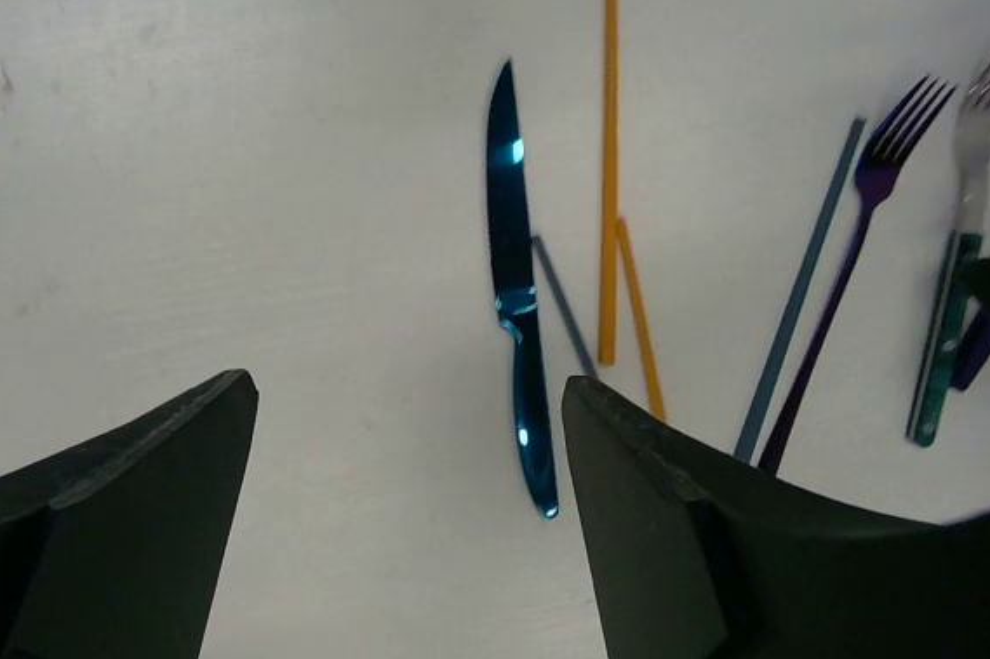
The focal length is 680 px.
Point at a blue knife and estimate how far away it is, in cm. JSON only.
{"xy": [507, 211], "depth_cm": 30.5}
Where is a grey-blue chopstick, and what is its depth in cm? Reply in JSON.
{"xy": [759, 407], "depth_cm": 34.5}
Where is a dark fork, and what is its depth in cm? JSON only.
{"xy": [898, 134], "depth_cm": 32.6}
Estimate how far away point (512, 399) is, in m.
0.324
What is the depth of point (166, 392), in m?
0.300
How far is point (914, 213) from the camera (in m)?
0.337
